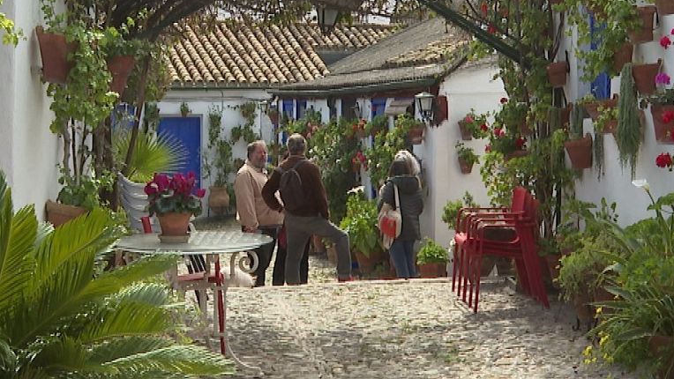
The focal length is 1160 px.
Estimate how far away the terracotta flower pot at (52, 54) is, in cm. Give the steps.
Opposite edges: (41, 27), (52, 83)
Actual size: about 36.6 cm
Apparent size = sqrt((52 - 41)^2 + (83 - 27)^2) = 57 px
Distance from the camera = focal length * actual size / apparent size = 1160 * 36.6 / 57 = 744.8 cm
